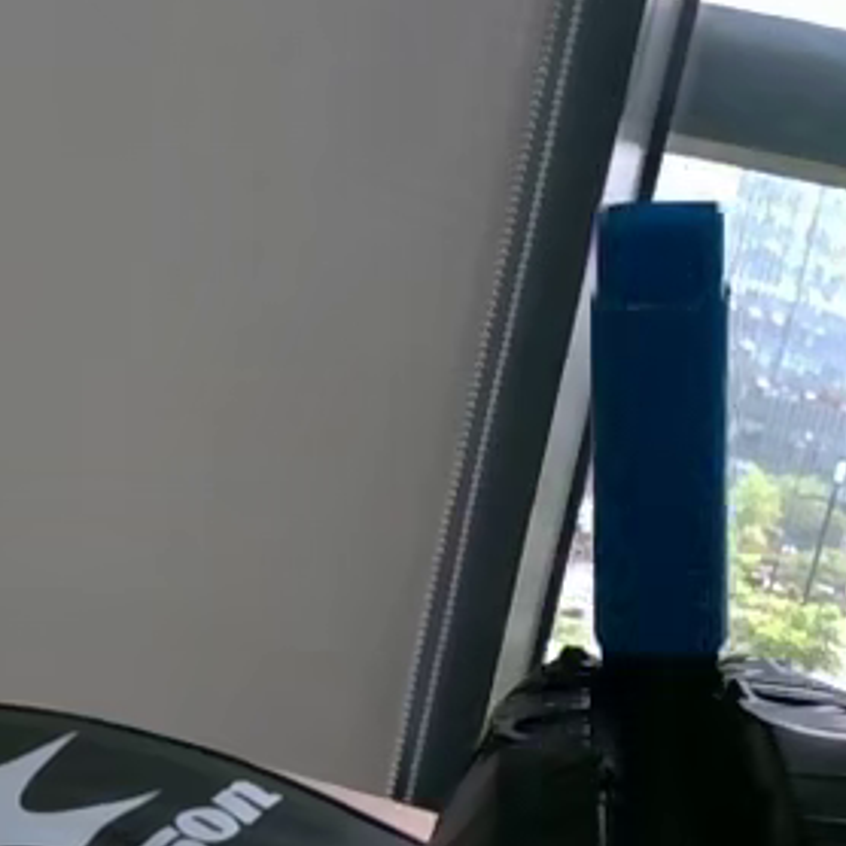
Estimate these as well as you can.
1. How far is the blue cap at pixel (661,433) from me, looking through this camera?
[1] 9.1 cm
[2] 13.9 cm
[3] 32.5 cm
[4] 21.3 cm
[1] 9.1 cm
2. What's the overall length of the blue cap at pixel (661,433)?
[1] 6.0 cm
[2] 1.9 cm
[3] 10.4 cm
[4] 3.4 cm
[4] 3.4 cm
